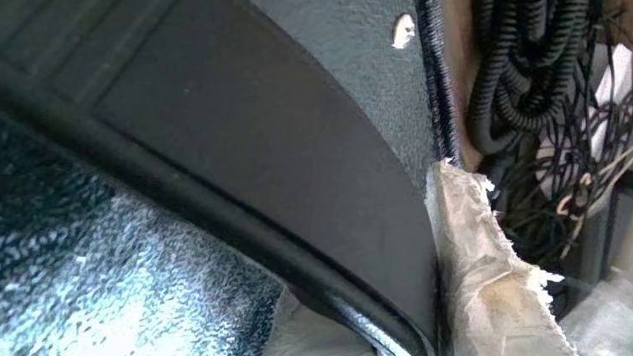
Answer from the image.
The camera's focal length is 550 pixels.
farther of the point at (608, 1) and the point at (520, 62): The point at (608, 1)
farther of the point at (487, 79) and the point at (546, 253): The point at (546, 253)
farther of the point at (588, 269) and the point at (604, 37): The point at (588, 269)
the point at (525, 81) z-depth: 52.8 cm
